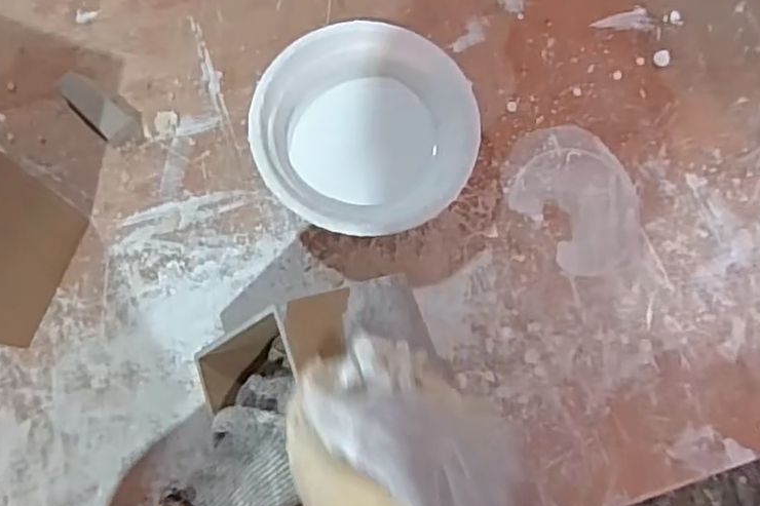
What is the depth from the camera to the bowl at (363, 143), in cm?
53.8
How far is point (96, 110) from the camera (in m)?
0.542
